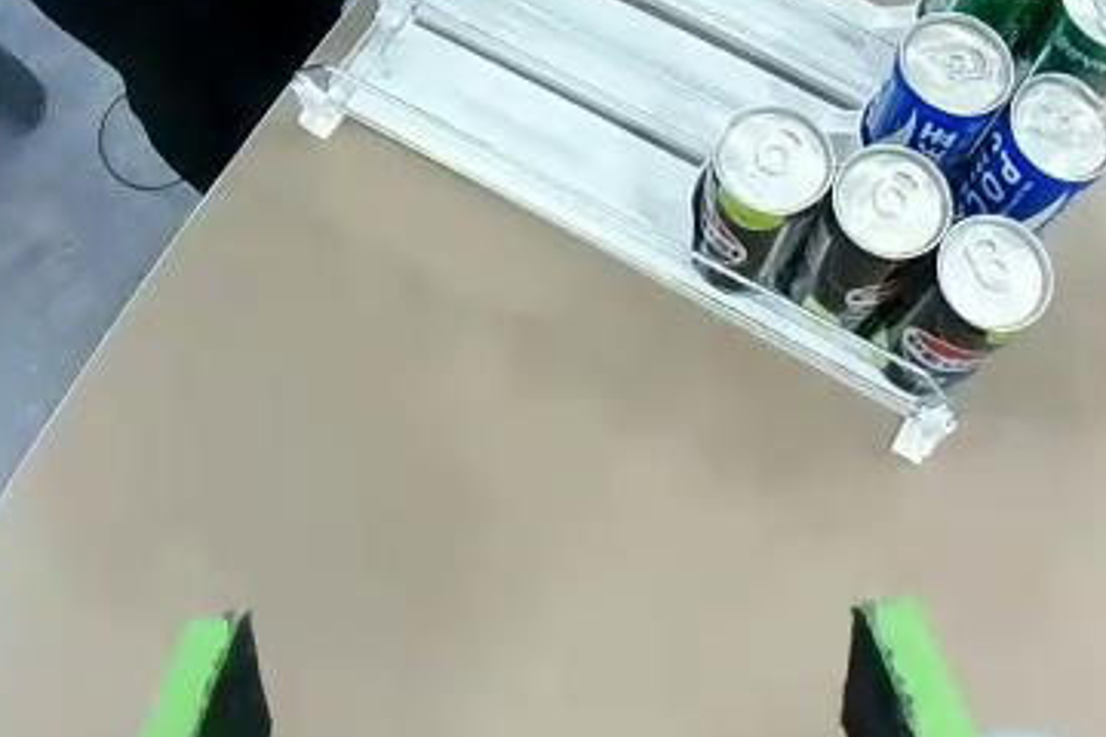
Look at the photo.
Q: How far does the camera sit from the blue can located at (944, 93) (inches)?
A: About 17.4in
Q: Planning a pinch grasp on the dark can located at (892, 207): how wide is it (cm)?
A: About 4.6cm
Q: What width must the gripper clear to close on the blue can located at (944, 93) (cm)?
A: About 4.6cm
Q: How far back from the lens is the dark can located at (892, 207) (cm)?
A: About 44.3cm
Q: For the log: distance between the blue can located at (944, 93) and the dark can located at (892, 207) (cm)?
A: About 5.5cm
